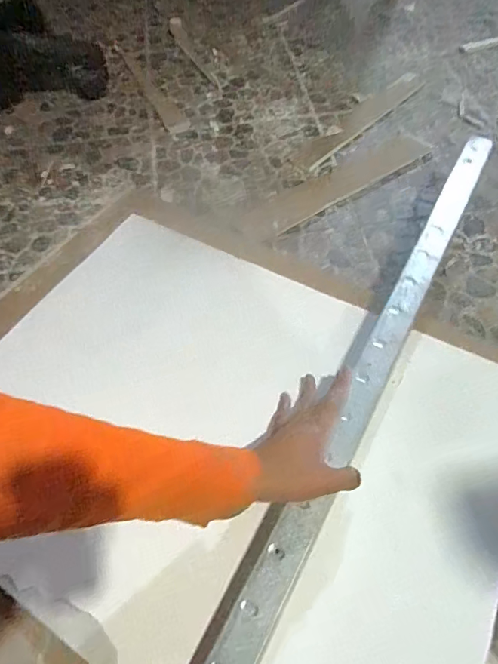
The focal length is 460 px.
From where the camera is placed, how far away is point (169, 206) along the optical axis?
769mm

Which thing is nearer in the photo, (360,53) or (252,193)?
(252,193)

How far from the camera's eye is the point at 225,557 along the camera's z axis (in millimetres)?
452

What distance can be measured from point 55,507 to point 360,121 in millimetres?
848

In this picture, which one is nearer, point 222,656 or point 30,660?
point 222,656

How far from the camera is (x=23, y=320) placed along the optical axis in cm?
64.9

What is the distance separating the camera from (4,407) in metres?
0.293

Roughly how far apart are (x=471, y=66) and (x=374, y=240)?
1.838 feet

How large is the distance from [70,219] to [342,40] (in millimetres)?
742

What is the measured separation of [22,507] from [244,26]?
46.33 inches

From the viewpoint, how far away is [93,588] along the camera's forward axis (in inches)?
17.67

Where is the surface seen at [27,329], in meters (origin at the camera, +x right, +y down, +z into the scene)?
(-0.315, -0.004, 0.648)

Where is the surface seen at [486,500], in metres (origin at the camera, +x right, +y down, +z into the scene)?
(0.244, 0.173, 0.468)

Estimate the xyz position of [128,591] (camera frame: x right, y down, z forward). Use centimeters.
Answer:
(-11.8, 25.3, 44.6)

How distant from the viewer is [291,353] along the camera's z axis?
639mm

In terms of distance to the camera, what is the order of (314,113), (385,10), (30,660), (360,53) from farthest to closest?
1. (385,10)
2. (360,53)
3. (314,113)
4. (30,660)

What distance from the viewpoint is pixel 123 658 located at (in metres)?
0.415

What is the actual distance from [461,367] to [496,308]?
0.143 meters

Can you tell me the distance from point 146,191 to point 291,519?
23.49 inches

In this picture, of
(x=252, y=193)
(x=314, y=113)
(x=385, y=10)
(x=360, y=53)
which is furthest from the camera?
(x=385, y=10)

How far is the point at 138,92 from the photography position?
3.157 ft

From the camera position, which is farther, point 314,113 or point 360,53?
point 360,53

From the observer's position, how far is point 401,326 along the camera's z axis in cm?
53.1
